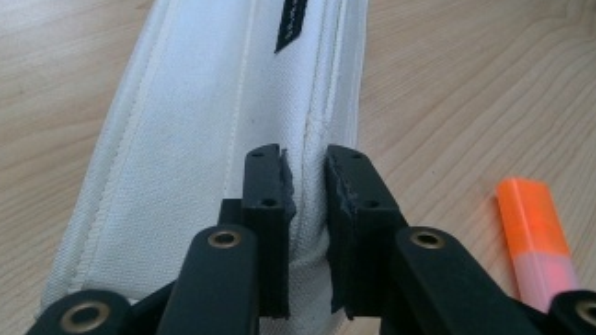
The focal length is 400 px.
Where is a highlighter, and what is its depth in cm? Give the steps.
Location: (539, 249)
Endpoints: (508, 250), (564, 235)
Size in pixels = sqrt((564 - 508)^2 + (250 - 235)^2) = 58 px
Physical size: about 2.5 cm
Distance from the camera = focal length * physical size / size in pixels = 400 * 2.5 / 58 = 17.2 cm
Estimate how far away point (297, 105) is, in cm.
12.9
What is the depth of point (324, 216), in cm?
10.9
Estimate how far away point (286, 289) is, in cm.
8.7
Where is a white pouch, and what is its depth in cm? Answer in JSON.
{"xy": [159, 175], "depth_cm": 16.6}
